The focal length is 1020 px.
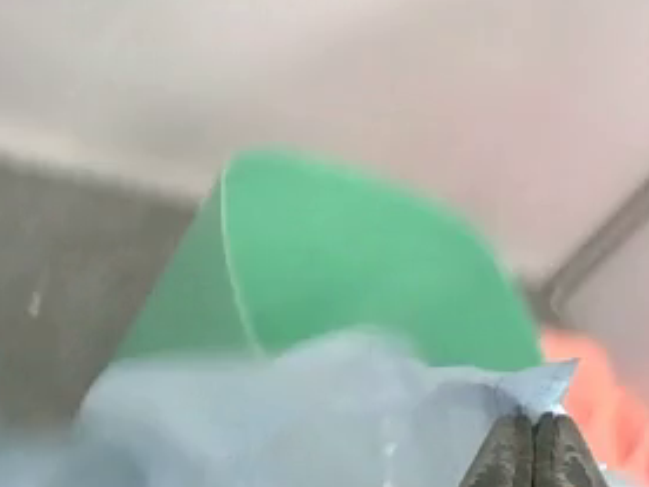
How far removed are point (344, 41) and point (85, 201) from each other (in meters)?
0.261

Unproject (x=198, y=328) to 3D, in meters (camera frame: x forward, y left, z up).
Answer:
(0.539, 0.061, -0.044)

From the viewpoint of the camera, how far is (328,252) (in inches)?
27.12

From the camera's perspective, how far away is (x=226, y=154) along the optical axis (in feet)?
3.193

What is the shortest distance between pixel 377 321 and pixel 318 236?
0.243 ft

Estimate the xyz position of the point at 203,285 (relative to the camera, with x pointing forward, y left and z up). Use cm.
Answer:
(53.3, 5.8, -2.2)

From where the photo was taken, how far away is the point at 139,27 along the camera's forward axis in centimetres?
87.4

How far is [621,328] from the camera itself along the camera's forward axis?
1.174m

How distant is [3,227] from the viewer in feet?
2.576

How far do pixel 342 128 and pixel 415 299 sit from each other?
0.356m

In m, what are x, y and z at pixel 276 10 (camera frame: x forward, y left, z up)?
(0.890, 0.035, 0.193)

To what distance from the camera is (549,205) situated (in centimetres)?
117.9

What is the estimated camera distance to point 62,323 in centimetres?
75.4

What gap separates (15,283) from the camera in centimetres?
75.7

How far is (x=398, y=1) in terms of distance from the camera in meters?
0.907

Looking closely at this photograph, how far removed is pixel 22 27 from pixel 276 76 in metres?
0.206
